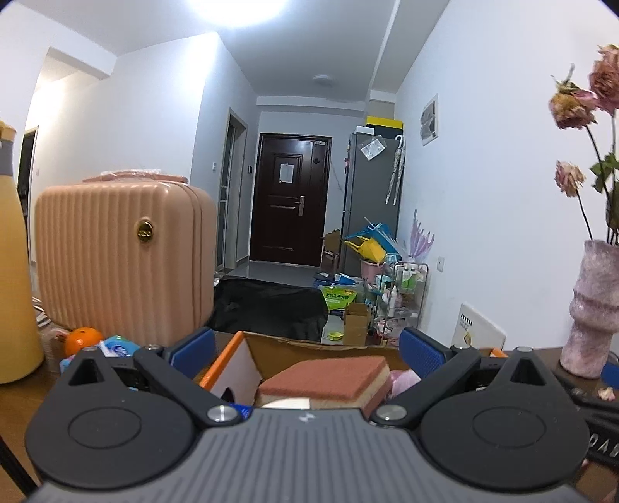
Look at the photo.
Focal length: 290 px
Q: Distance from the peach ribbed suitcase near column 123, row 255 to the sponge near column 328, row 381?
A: 27.7 centimetres
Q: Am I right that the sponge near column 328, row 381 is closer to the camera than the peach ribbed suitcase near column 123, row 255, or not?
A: yes
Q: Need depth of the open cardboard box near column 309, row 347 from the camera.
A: 31.7 centimetres
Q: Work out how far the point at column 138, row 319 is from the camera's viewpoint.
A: 31.8 centimetres
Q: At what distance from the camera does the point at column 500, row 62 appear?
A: 85.5 centimetres
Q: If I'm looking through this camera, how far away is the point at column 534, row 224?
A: 77.0 centimetres
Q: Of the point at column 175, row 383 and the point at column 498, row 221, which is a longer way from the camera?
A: the point at column 498, row 221
